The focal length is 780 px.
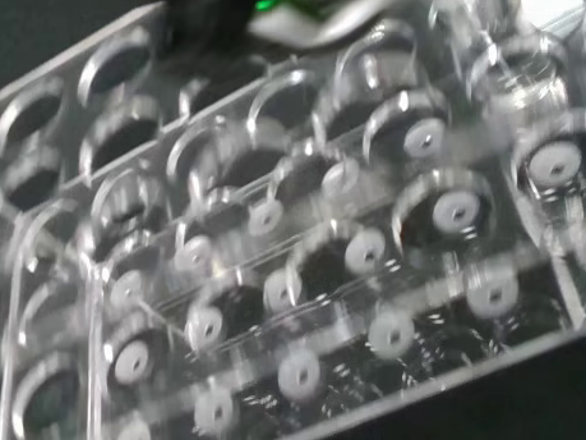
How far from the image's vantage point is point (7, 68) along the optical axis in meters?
0.297

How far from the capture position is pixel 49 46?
29.1 cm

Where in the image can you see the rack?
[275,307]

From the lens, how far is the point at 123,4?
0.282 meters

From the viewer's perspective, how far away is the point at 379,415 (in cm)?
19.2

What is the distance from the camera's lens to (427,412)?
188 mm

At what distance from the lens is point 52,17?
0.296 meters

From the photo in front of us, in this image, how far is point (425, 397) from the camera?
7.44 inches
